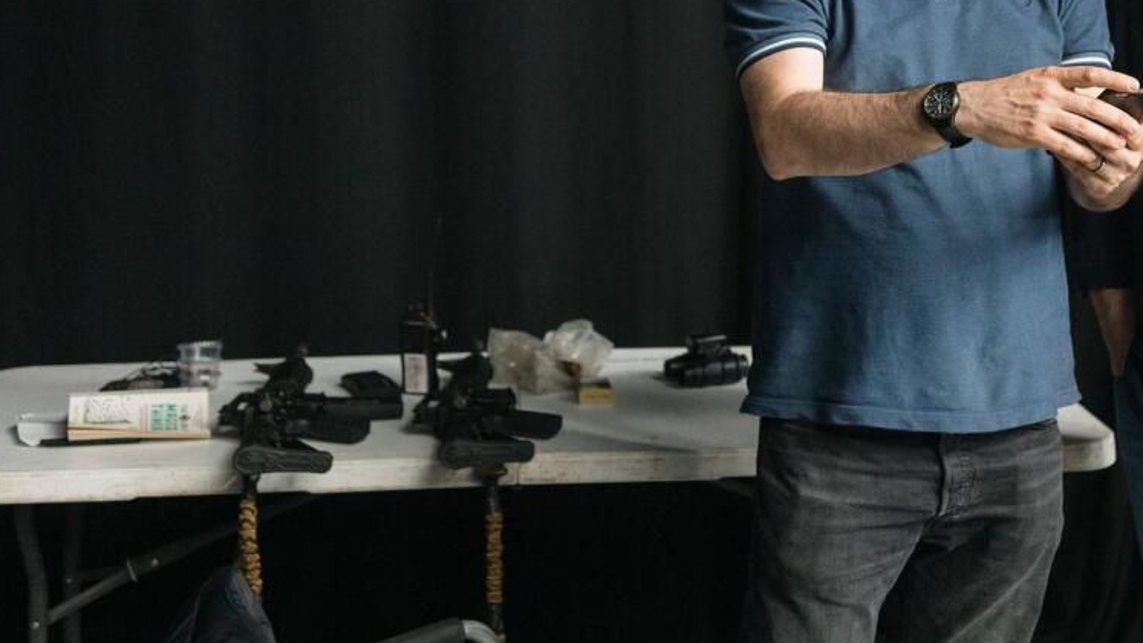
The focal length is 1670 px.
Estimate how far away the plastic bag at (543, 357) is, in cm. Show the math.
Opposite edges: (488, 362), (614, 347)
True size ≈ 21.5 cm
Size in the image = sqrt((614 - 488)^2 + (362 - 347)^2) = 127 px
Depth = focal length * true size / size in the image = 1670 * 21.5 / 127 = 282.7 cm
